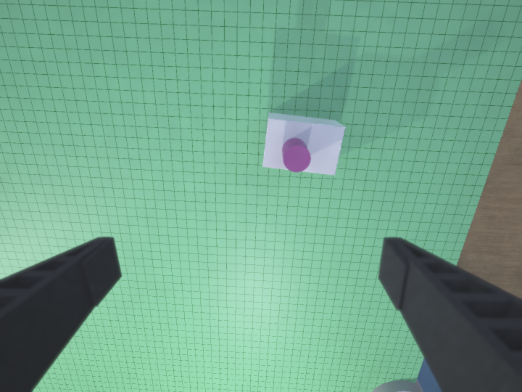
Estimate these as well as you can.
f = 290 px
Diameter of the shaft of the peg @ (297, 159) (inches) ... 0.9
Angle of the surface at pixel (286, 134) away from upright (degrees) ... 89
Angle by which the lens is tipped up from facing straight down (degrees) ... 22
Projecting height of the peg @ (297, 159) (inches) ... 1.3
